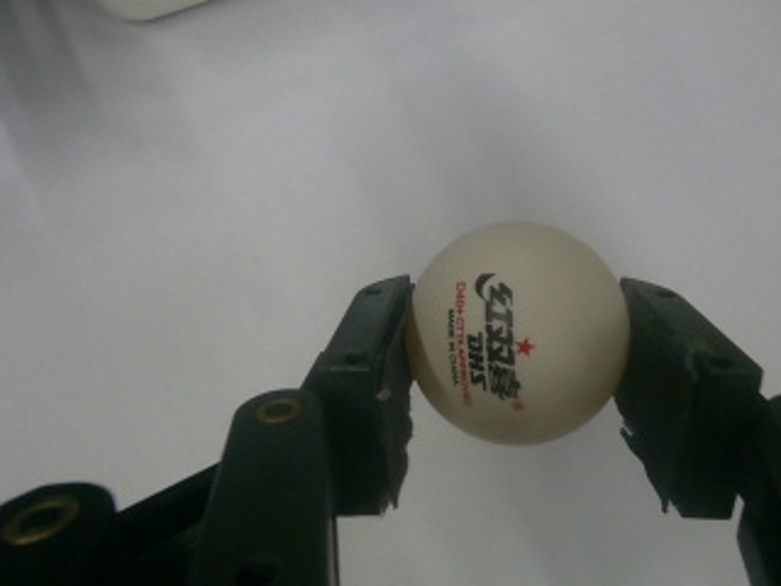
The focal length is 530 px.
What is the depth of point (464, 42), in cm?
28.1
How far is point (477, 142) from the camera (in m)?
0.271
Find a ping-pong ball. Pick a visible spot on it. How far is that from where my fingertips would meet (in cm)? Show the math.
Where the fingertips would meet: pixel (502, 323), depth ≈ 11.2 cm
Ping-pong ball: pixel (516, 318), depth ≈ 8.3 cm
Ahead = object depth - fingertip depth = 8.3 - 11.2 = -2.9 cm
Right of the fingertips ≈ 0.0 cm
Down from the fingertips ≈ -0.2 cm
Distance = √(ahead² + right² + down²) = √((-2.9)² + 0.0² + (-0.2)²) = 2.9 cm
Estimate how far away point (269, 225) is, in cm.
24.8
